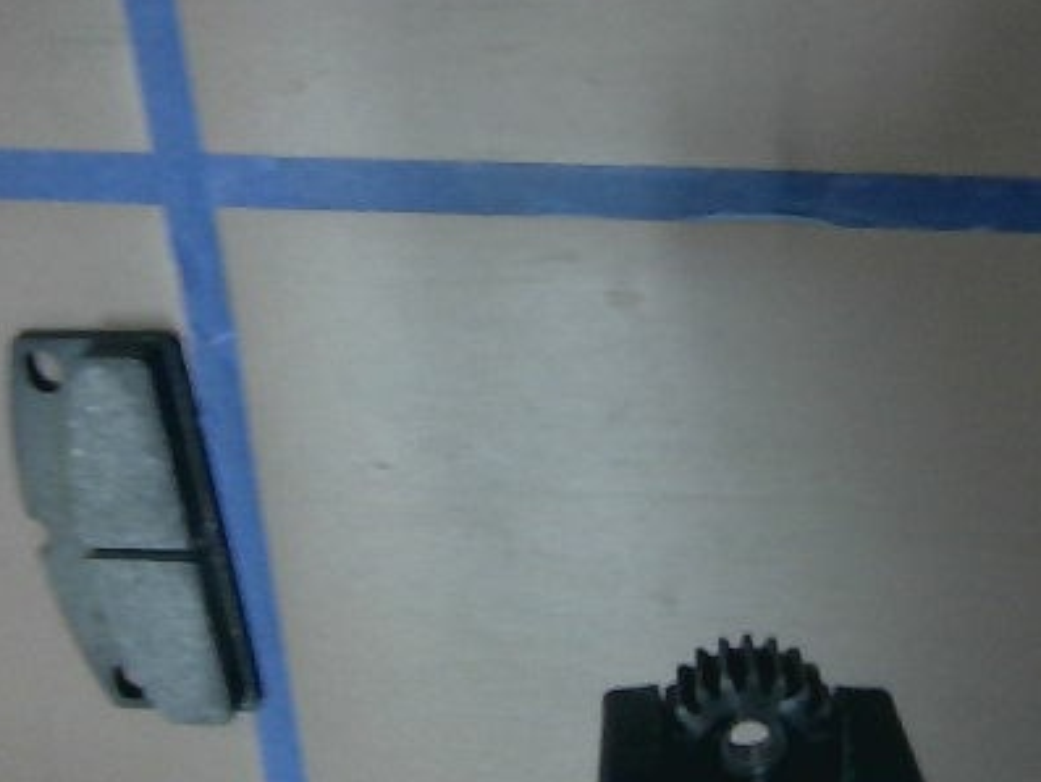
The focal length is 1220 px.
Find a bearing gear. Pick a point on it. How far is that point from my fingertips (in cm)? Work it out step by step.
Where the fingertips would meet: pixel (746, 764), depth: about 16.0 cm
Bearing gear: pixel (753, 754), depth: about 14.6 cm
Ahead = object depth - fingertip depth = 14.6 - 16.0 = -1.4 cm
Right of the fingertips: about 0.0 cm
Down from the fingertips: about -0.6 cm
Straight-line distance = sqrt(ahead^2 + right^2 + down^2) = sqrt((-1.4)^2 + 0.0^2 + (-0.6)^2) = 1.5 cm
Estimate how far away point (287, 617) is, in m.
0.26
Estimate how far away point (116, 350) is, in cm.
23.3
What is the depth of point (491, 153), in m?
0.22
